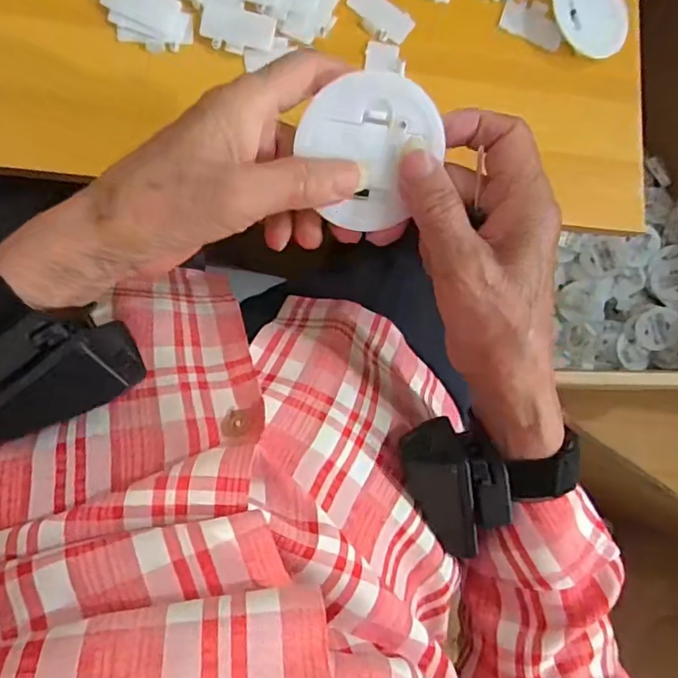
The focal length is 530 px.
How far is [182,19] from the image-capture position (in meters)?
0.333

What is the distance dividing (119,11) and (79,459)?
28.5cm

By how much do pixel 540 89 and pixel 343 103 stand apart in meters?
0.233

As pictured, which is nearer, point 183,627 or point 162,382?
point 183,627

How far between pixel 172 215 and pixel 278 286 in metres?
0.214

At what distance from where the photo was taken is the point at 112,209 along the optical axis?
194mm

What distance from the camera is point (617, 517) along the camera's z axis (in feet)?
2.668

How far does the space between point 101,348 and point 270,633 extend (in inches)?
4.58

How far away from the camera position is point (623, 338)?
33.65 inches

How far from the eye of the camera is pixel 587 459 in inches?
33.73

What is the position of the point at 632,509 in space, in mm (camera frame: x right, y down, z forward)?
(421, 245, 794)

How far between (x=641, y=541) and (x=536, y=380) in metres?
0.691

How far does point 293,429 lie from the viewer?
0.235 m

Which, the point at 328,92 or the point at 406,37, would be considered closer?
the point at 328,92

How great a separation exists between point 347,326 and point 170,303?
0.338ft

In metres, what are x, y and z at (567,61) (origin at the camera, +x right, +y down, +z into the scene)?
(0.167, -0.204, 0.392)

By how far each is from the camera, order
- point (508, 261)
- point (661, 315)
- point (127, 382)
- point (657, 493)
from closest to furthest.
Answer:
point (127, 382)
point (508, 261)
point (657, 493)
point (661, 315)

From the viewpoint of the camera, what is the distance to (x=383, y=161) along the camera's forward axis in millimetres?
236

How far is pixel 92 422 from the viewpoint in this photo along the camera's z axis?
0.225 metres

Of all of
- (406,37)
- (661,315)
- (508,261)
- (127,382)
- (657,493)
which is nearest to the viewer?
(127,382)

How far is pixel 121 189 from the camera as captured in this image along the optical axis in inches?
7.58

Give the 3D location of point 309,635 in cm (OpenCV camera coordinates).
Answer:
(-0.9, 8.6, 15.6)

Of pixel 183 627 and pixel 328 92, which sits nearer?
pixel 183 627
